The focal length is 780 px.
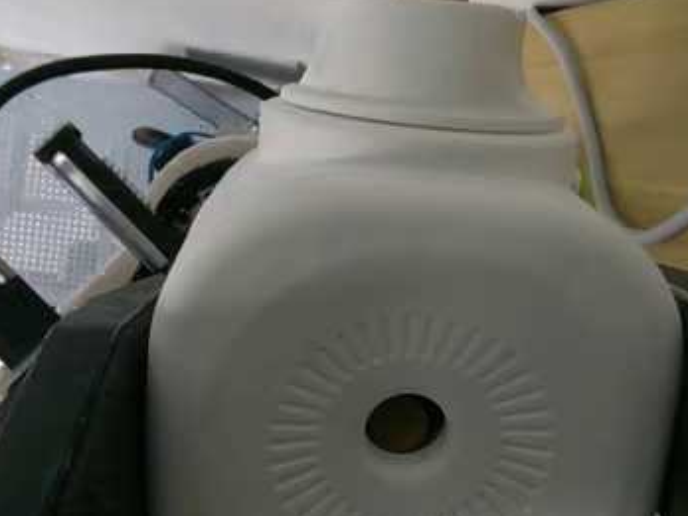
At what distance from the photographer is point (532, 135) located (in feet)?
0.27

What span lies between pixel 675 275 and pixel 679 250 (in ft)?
0.92

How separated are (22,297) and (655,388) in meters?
0.17

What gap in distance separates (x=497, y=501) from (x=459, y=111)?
42mm

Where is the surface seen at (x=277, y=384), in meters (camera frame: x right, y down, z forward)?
(-0.007, 0.013, 0.079)

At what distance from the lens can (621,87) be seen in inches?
15.69

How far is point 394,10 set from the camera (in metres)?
0.08

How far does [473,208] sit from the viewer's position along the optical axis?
76 millimetres

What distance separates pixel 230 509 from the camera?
0.08 m

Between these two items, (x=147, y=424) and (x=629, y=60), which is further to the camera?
(x=629, y=60)

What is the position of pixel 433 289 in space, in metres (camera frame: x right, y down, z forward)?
(0.009, 0.003, 0.076)

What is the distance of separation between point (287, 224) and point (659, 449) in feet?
0.15

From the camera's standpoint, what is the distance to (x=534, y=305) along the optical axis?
0.08 m

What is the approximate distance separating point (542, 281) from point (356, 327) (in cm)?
1.9

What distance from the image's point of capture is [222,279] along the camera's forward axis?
0.248 feet

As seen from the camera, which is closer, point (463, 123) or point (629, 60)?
point (463, 123)

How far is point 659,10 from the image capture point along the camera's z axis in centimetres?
37.5

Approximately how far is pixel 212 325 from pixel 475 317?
2.6 cm

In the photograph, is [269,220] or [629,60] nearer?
[269,220]

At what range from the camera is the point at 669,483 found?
87mm

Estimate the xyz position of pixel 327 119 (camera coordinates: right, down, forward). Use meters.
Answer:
(-0.002, -0.015, 0.081)
